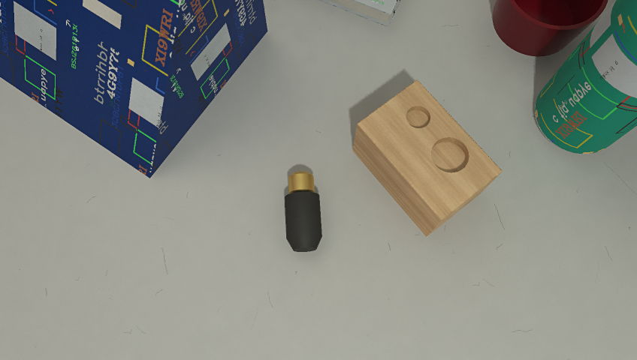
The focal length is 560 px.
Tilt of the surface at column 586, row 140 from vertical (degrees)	0 deg
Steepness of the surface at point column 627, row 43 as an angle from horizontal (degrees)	90 deg
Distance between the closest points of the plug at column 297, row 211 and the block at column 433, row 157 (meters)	0.031 m
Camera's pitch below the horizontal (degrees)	72 deg
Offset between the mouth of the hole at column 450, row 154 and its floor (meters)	0.007 m
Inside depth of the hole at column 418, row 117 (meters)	0.005 m
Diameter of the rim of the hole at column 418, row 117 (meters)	0.013 m
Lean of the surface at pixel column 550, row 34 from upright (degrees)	5 deg
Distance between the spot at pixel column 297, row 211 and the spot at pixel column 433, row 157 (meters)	0.080 m
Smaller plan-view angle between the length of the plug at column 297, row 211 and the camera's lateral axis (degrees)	86 deg
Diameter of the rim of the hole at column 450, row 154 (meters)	0.020 m
